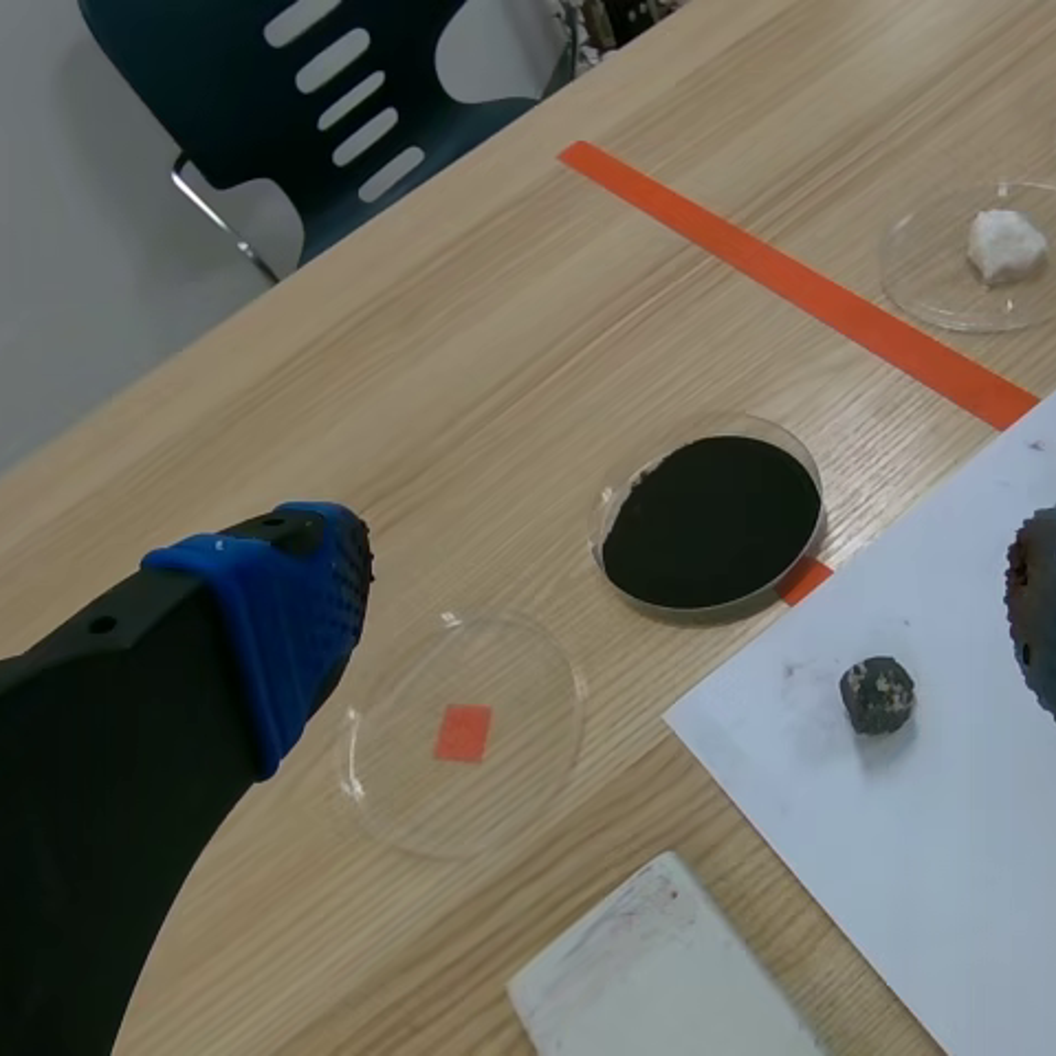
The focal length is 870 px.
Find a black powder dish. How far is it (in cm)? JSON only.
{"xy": [720, 515], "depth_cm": 32.2}
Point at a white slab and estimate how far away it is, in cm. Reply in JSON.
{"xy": [652, 977], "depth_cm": 23.1}
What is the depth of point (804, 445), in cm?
33.3
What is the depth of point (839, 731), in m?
0.266
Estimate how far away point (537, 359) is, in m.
0.409
